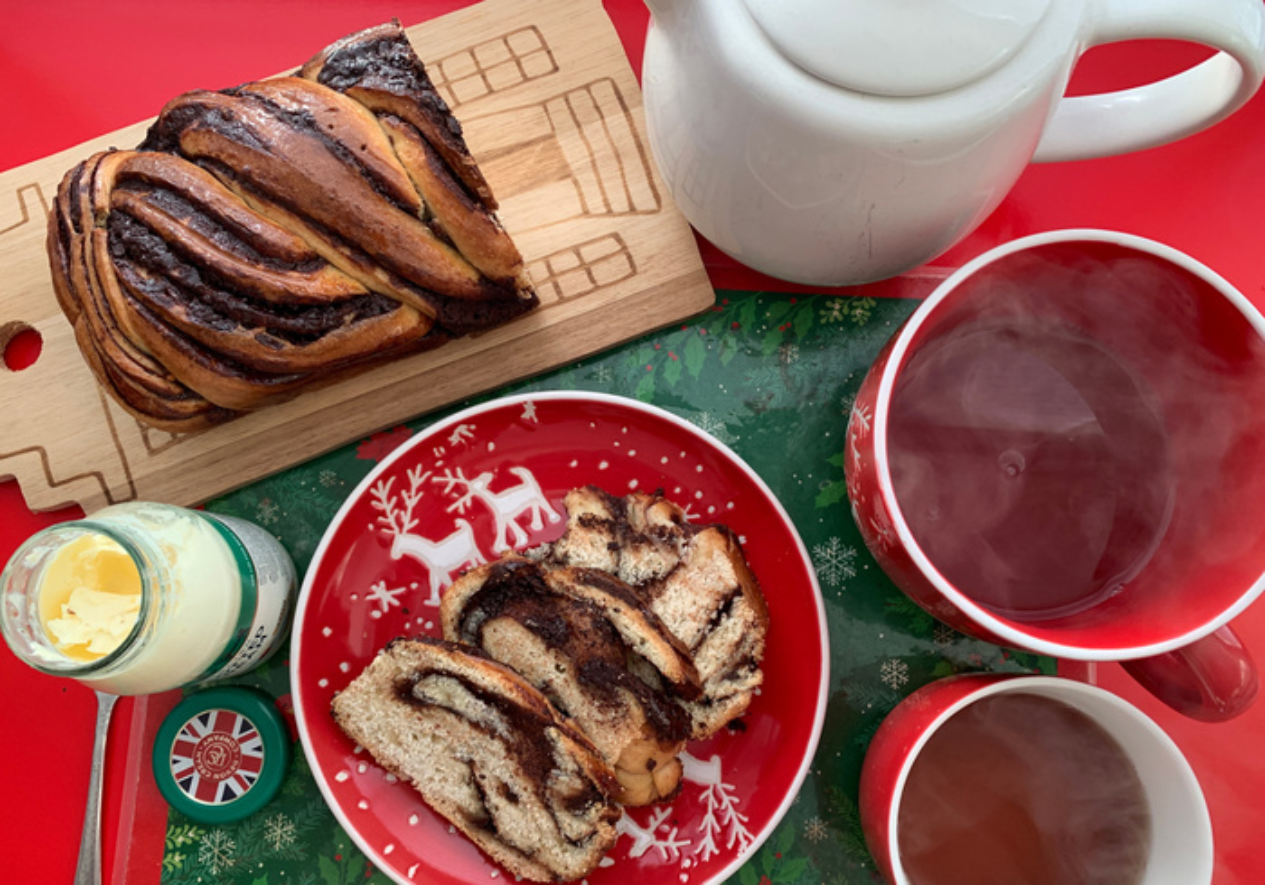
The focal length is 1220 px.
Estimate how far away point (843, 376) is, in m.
0.510
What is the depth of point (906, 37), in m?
0.334
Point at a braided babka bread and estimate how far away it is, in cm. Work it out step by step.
Position in the image: (281, 237)
Edges: (64, 309), (476, 172)
Size in pixels = sqrt((476 - 64)**2 + (309 - 172)**2) = 434 px
True size ~ 16.0 cm
Distance = focal length * true size / size in pixels = 1220 * 16.0 / 434 = 45.0 cm
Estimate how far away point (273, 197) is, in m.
0.443
